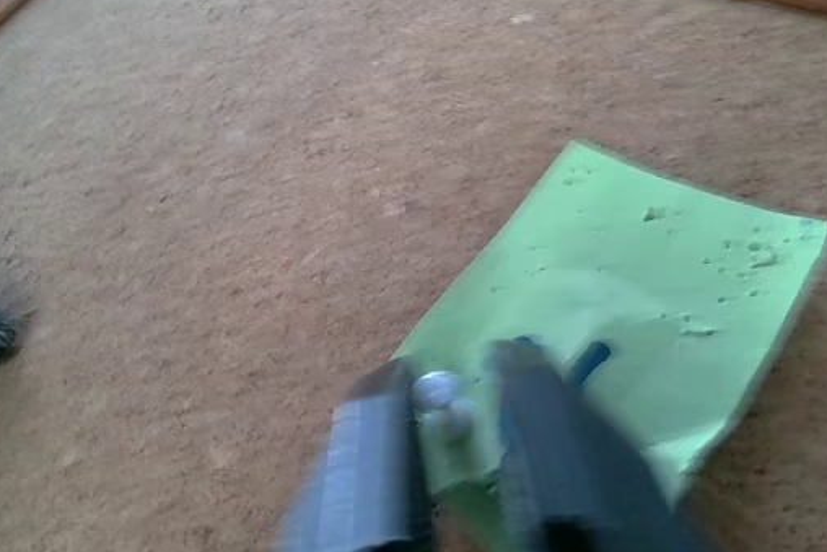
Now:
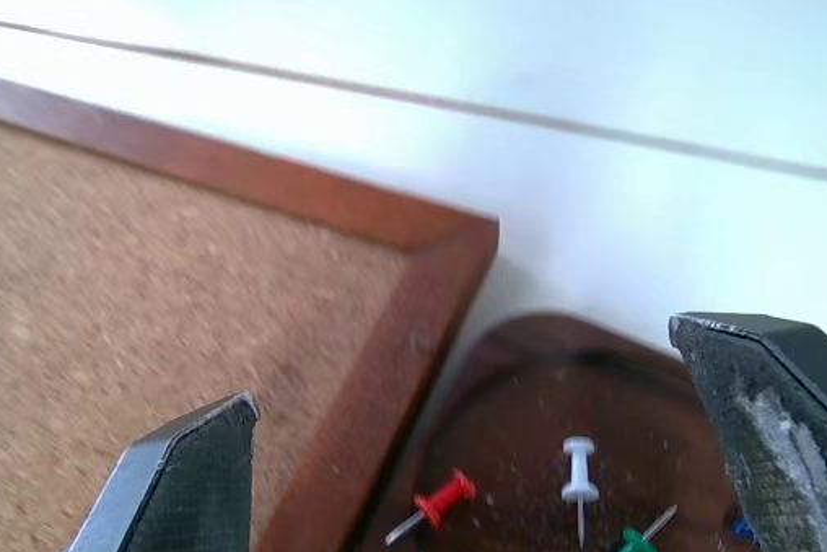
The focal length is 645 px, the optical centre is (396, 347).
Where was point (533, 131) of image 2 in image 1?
out of view
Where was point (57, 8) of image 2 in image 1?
out of view
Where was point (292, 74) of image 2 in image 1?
out of view
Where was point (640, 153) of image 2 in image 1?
out of view
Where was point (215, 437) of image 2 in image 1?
on the gripper
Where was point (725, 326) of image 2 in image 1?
out of view
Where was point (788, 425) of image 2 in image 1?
out of view
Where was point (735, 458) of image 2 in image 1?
on the gripper
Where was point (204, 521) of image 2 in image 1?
on the gripper
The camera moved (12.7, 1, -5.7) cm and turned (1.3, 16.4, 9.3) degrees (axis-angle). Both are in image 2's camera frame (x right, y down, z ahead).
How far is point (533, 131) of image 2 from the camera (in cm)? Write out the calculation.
Match in image 1: out of view, so can't triangulate
Estimated depth ≈ 23.1 cm
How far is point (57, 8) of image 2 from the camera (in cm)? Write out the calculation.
Match in image 1: out of view, so can't triangulate
Estimated depth ≈ 29.8 cm
